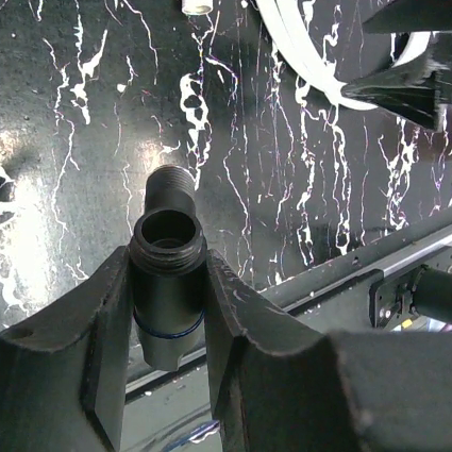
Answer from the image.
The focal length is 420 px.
Based on the photo, the length of the black fitting near (161, 281) is estimated at 0.077m.
Width-wise, the black fitting near (161, 281) comes in at 0.022m.
The black fitting near (161, 281) appears at a camera distance of 0.121m.
